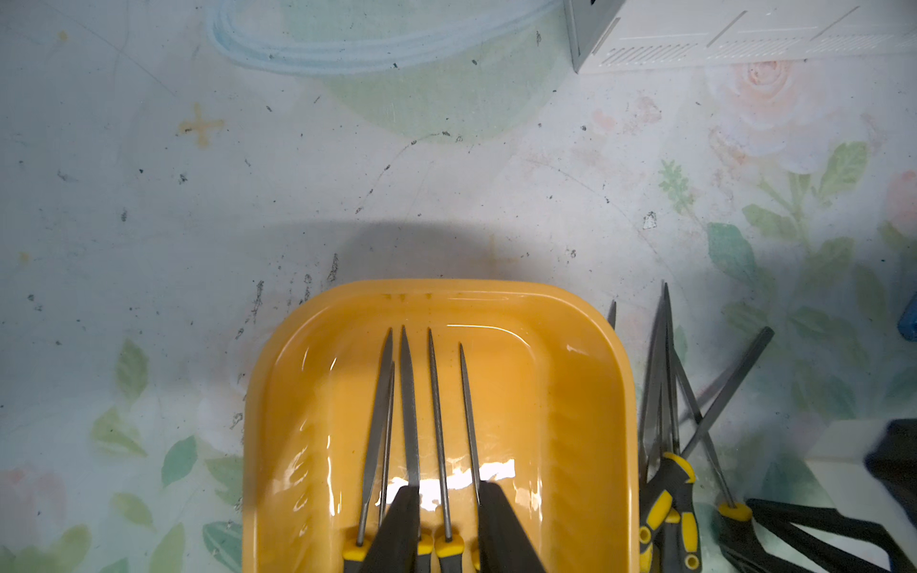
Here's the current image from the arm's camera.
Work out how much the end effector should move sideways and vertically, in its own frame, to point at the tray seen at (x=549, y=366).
6.4 cm right, then 3.5 cm down
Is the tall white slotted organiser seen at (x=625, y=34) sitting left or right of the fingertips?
Right
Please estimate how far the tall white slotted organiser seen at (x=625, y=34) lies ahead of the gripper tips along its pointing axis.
17.3 cm
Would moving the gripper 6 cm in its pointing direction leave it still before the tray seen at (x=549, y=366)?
Yes
